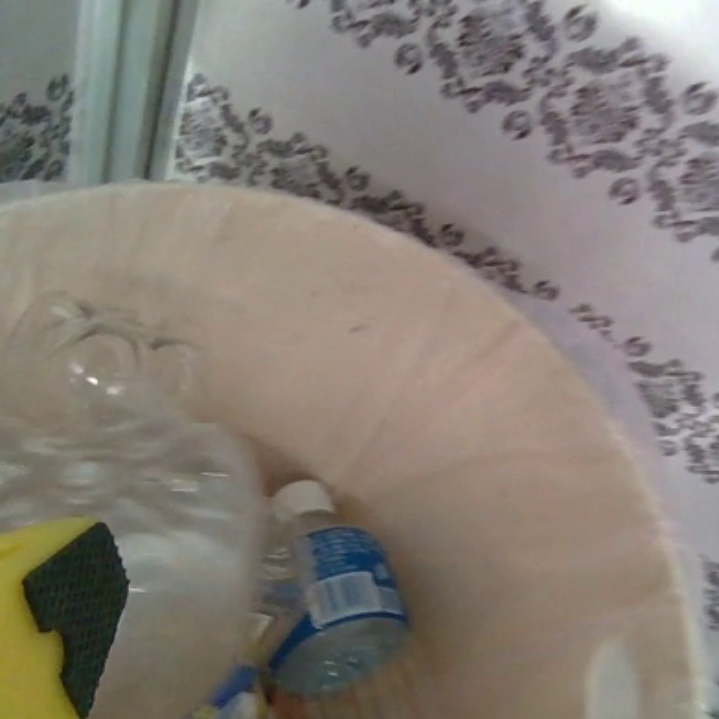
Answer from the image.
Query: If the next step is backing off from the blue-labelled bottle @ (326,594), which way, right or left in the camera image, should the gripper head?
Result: right
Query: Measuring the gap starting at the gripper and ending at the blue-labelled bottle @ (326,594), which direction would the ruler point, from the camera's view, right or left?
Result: left
